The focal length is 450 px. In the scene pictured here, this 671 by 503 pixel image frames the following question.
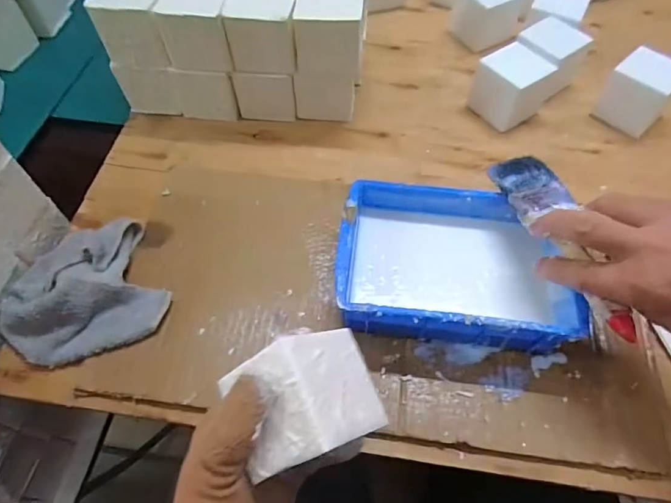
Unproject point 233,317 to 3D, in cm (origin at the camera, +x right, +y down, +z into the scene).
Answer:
(-9.5, 6.1, 42.4)

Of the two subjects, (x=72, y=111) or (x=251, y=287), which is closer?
(x=251, y=287)

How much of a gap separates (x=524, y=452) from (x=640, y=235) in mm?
190

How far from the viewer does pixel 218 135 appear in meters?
0.556

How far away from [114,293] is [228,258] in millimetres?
107

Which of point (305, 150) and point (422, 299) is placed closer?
point (422, 299)

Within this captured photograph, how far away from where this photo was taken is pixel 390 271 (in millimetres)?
419

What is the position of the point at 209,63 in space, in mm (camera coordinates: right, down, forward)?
(-140, -209, 505)

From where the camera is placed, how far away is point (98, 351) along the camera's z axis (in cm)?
40.7

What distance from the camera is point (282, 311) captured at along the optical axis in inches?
16.87

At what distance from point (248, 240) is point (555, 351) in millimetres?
311

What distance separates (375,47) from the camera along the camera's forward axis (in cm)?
63.1

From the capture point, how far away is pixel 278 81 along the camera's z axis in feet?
1.719

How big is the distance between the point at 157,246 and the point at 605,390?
0.437m

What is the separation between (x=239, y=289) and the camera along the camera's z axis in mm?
440

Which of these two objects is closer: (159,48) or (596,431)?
(596,431)

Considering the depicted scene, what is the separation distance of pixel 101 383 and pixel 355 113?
40.6 centimetres

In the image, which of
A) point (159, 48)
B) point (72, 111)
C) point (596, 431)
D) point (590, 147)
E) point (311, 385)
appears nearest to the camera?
point (311, 385)

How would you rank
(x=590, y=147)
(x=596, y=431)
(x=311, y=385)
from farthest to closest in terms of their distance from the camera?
(x=590, y=147) → (x=596, y=431) → (x=311, y=385)

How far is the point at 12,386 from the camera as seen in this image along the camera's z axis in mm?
408

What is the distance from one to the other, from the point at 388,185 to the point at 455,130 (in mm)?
184

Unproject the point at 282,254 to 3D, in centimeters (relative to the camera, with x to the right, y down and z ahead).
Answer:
(-5.4, 0.4, 46.1)

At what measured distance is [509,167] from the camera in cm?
41.8
